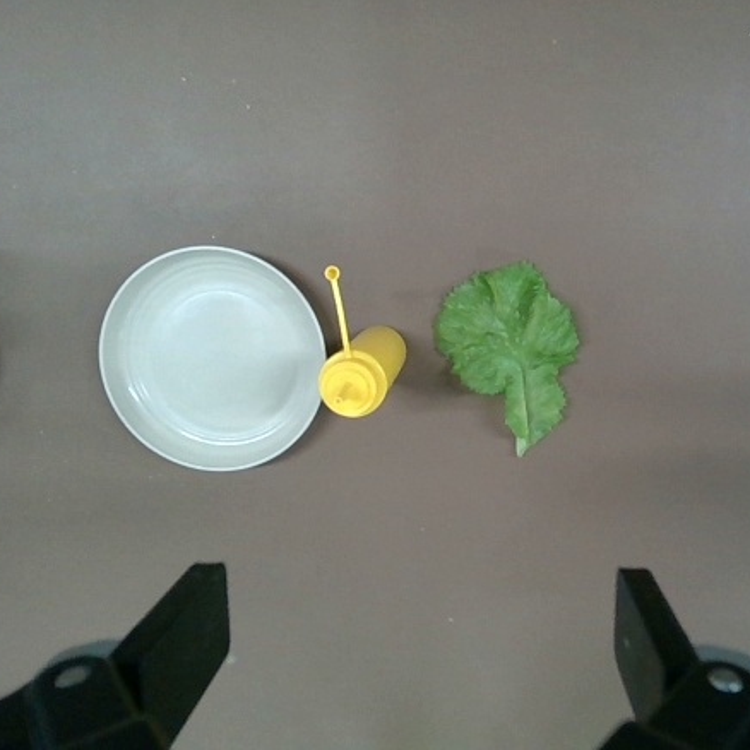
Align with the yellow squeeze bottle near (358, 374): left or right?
Left.
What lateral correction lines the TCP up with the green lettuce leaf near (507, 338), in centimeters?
Right: 4.6 centimeters.
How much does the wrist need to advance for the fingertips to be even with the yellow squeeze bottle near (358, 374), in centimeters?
Approx. 28.2 centimeters.
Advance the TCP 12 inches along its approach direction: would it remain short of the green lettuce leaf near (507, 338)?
Yes.
